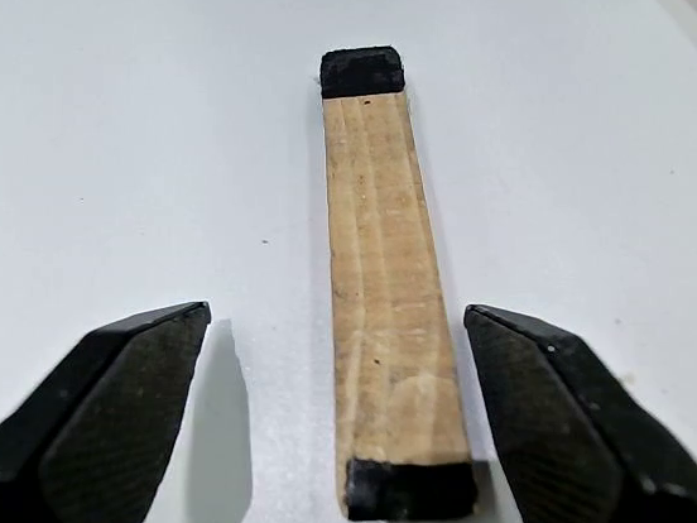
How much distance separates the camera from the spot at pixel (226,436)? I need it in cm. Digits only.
9.0

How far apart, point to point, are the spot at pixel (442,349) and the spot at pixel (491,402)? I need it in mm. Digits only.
15

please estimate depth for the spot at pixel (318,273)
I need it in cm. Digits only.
11.2

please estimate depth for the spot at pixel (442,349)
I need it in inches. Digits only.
3.3

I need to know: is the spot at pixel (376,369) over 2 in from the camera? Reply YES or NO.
YES

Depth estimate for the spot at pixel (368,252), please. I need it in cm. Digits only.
10.1

